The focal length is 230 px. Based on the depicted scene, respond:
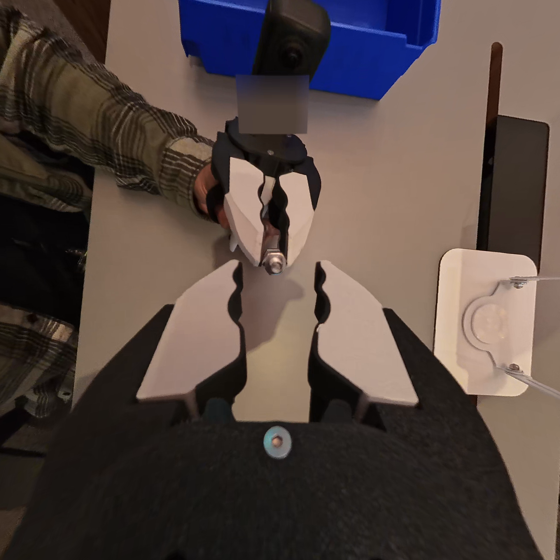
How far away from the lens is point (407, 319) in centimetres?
36.6

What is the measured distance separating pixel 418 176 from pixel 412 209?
0.052m

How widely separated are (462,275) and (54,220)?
2.040 feet

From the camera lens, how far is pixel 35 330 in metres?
0.307

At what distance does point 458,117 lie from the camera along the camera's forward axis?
0.376 meters

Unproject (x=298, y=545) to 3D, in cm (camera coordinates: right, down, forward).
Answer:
(0.3, 4.2, 3.7)

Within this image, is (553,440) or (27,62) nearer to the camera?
(27,62)

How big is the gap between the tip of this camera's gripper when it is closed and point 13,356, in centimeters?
36.5

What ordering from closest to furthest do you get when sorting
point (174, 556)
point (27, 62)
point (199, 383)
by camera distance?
point (174, 556) < point (199, 383) < point (27, 62)

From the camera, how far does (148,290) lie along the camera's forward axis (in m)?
0.330

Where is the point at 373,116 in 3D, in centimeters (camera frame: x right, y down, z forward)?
(14.4, -25.3, 36.3)

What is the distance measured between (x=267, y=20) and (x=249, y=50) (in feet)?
0.615

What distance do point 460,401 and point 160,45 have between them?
503mm

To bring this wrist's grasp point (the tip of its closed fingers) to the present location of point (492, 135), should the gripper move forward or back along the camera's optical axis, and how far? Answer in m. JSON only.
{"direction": "forward", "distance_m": 0.243}

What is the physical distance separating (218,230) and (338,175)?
0.650 feet

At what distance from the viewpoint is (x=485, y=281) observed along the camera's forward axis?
14.72 inches

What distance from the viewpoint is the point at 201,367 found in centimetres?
6.8

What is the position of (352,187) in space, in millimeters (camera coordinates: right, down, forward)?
(110, -142, 359)

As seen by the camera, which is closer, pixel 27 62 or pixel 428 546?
pixel 428 546

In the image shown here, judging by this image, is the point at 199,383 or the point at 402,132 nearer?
the point at 199,383

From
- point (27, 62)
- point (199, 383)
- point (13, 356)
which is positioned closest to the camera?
point (199, 383)

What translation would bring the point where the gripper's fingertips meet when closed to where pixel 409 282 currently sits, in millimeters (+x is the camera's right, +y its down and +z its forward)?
(201, 13, 223)

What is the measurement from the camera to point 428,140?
371mm

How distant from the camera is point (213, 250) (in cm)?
33.9

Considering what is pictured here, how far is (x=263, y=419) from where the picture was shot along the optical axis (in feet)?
1.127

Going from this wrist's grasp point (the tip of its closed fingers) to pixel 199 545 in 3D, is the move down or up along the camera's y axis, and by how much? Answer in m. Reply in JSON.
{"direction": "down", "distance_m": 0.051}

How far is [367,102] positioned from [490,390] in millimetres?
491
